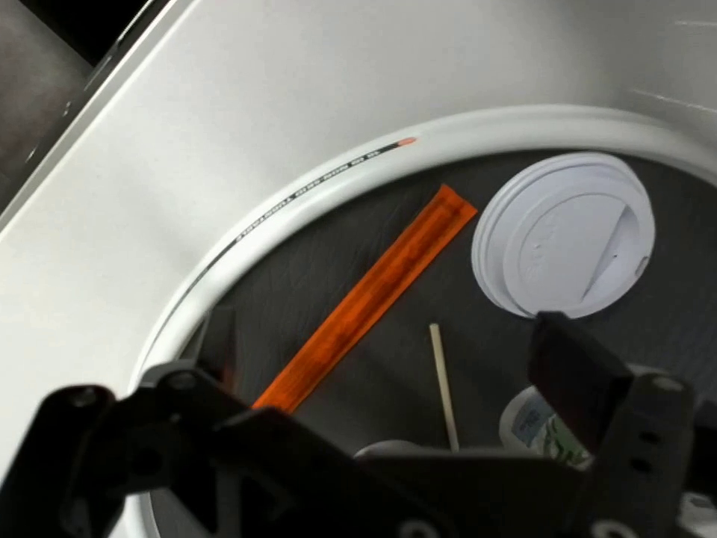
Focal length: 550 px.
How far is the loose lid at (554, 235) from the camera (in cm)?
27.5
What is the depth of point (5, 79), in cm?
114.1
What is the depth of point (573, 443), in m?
0.281
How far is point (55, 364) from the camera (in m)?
0.314
